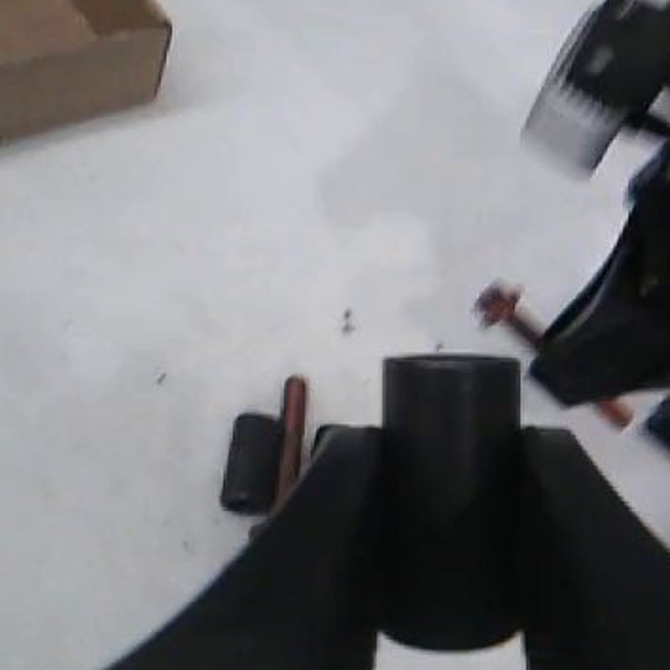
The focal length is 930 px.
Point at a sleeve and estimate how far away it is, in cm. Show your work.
Position in the image: (453, 549)
Edges: (446, 652), (450, 355)
Apparent size = √((450 - 446)² + (652 - 355)²) = 297 px
Real size ≈ 3.2 cm
Distance from the camera = focal length · real size / apparent size = 930 · 3.2 / 297 = 10.0 cm
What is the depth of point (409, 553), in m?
0.102
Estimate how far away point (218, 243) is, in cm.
39.9
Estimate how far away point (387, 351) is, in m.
0.400
